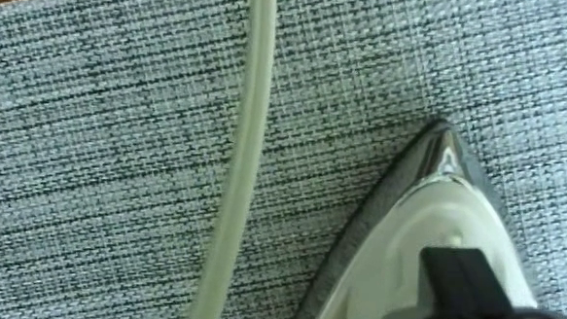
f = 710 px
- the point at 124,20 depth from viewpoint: 247 millimeters
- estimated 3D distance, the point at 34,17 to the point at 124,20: 30 millimeters
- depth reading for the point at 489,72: 239 millimeters
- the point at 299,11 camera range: 242 millimeters
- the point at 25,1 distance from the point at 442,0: 139 millimeters
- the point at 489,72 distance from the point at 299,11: 67 millimeters
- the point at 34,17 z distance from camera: 250 millimeters
